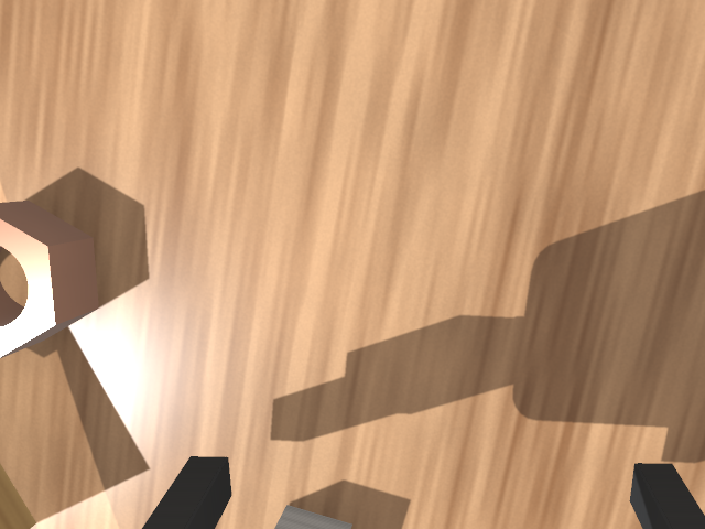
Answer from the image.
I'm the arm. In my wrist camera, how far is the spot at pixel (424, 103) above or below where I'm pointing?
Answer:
8.7 centimeters up
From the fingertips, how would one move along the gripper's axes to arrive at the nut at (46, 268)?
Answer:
8.8 centimeters to the left / 5.1 centimeters up / 0.7 centimeters forward
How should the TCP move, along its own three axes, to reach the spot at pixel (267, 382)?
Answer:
4.3 centimeters to the left / 1.6 centimeters up / 1.8 centimeters forward
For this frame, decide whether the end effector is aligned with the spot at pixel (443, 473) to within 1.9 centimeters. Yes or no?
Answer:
yes
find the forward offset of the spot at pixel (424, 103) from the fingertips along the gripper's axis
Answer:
~2.5 centimeters
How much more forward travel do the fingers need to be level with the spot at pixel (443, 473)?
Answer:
~1.3 centimeters
